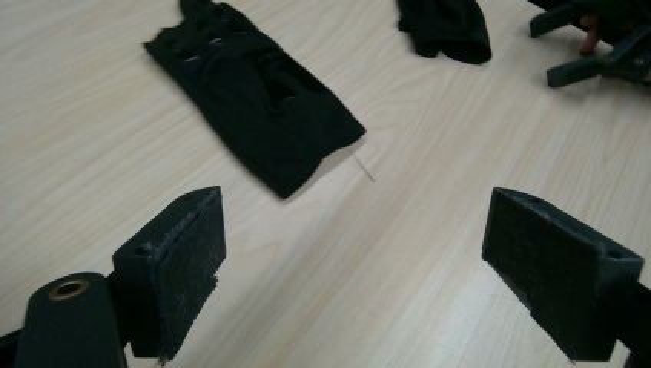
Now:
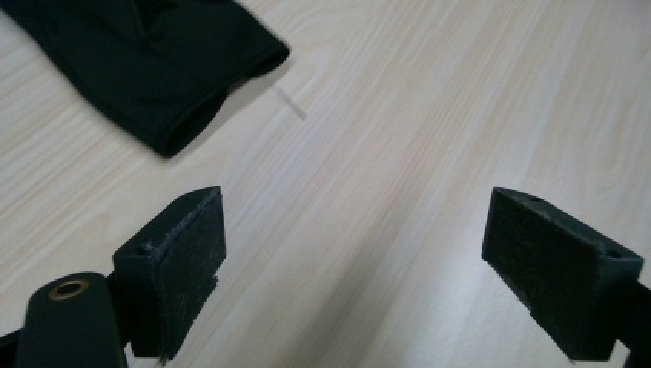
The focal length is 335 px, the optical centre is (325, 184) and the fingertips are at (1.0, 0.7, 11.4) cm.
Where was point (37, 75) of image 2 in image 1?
[193, 128]
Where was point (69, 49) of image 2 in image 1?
[221, 114]
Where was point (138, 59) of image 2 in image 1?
[269, 127]
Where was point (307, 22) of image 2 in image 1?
[375, 110]
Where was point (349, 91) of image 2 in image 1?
[403, 165]
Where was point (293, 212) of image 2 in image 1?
[365, 247]
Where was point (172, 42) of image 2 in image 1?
[292, 118]
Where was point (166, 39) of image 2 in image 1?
[287, 115]
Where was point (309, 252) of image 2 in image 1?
[374, 275]
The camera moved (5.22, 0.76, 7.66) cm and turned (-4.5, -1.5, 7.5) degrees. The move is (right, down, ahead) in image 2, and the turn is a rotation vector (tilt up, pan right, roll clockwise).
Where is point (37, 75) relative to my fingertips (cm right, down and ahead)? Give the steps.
Same point in image 1: (193, 128)
Lens distortion: small
Without the rotation = (193, 128) rotated by (4.5, 1.5, -7.5) degrees = (193, 119)
Shift in x = 193 − 37 = 156 px
Pixels from centre = 193 − 325 = -132 px
Depth = (focal length × move right − pixels from centre × move ahead) ÷ shift = (335 × 5.22 − (-132) × 7.66) ÷ 156 = (1748.7 − (-1011.12)) ÷ 156 = 2759.82 ÷ 156 = 17.7 cm
Right of the camera ≈ -15.4 cm
Down from the camera ≈ -5.8 cm
Offset = (right, down, depth) − fingertips = (-15.4, -5.8, 17.7) − (1.0, 0.7, 11.4) = (-16.4, -6.5, 6.3) cm
Between the fingers? no
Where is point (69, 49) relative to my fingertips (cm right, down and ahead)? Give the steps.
Same point in image 1: (221, 114)
Lens distortion: small
Without the rotation = (221, 114) rotated by (4.5, 1.5, -7.5) degrees = (219, 101)
Shift in x = 219 − 69 = 150 px
Pixels from centre = 219 − 325 = -106 px
Depth = (focal length × move right − pixels from centre × move ahead) ÷ shift = (335 × 5.22 − (-106) × 7.66) ÷ 150 = (1748.7 − (-811.96)) ÷ 150 = 2560.66 ÷ 150 = 17.1 cm
Right of the camera ≈ -13.2 cm
Down from the camera ≈ -7.0 cm
Offset = (right, down, depth) − fingertips = (-13.2, -7.0, 17.1) − (1.0, 0.7, 11.4) = (-14.2, -7.7, 5.7) cm
Between the fingers? no
